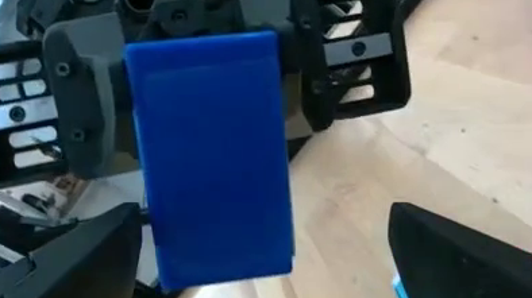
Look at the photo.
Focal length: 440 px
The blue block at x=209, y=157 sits 0.02 m from the gripper's fingertips.
